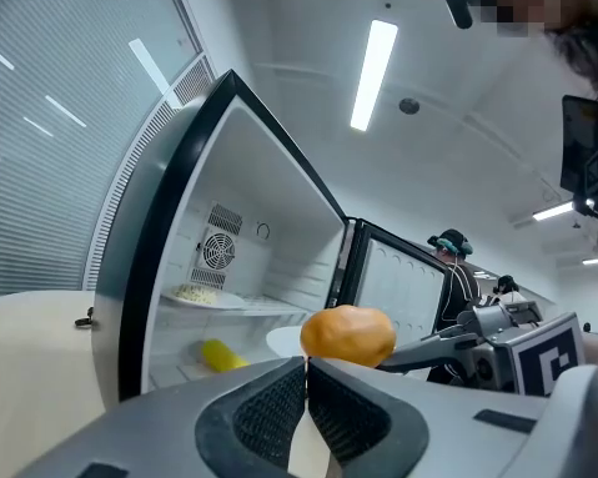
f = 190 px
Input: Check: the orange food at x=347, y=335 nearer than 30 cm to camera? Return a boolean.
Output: true
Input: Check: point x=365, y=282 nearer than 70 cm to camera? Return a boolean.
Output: true
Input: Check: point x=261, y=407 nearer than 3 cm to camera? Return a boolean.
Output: false
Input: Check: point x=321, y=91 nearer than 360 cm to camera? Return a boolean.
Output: true
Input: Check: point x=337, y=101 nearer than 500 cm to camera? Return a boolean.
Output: true
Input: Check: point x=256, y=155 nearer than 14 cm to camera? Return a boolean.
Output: false
